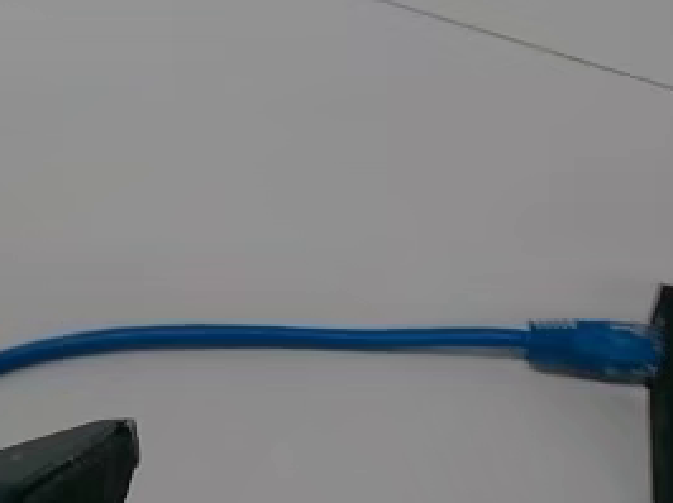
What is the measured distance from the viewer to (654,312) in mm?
228

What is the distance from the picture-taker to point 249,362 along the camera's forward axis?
235mm

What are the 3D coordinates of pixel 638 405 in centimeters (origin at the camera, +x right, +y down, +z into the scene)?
(6.8, 3.5, 22.1)

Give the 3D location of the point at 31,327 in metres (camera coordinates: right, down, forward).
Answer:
(-0.075, 0.019, 0.248)

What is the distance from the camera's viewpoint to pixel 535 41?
34.2 centimetres

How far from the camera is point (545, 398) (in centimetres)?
22.4

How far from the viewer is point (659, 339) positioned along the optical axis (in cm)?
21.9

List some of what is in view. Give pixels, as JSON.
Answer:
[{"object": "cable", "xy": [84, 347]}]

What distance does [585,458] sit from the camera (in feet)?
0.69

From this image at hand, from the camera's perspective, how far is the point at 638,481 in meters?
0.21

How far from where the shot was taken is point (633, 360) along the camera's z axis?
220 mm
